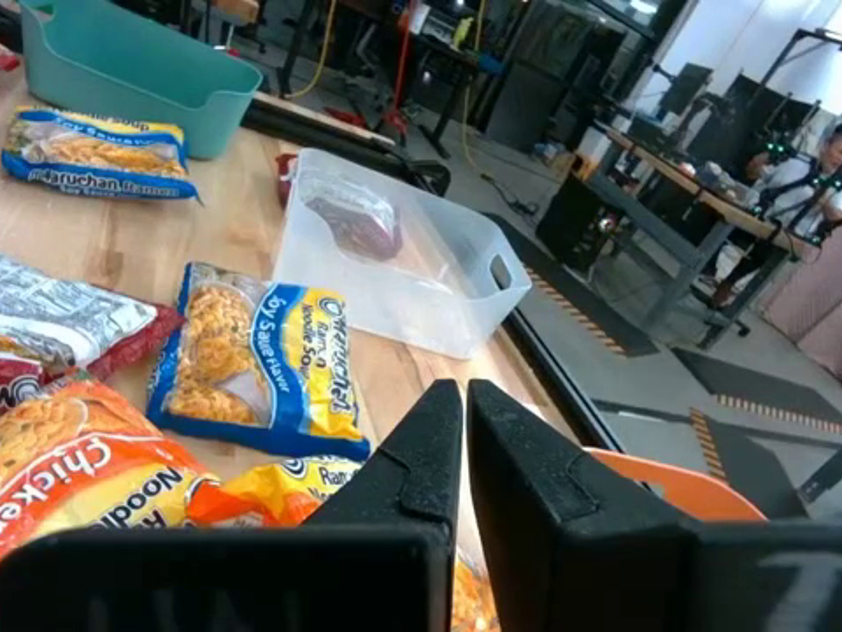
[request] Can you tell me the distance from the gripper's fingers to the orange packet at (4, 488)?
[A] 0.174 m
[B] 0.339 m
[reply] [A]
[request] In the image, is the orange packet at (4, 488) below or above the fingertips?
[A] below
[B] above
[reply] [A]
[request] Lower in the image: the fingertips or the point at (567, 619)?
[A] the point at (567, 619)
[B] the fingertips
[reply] [A]
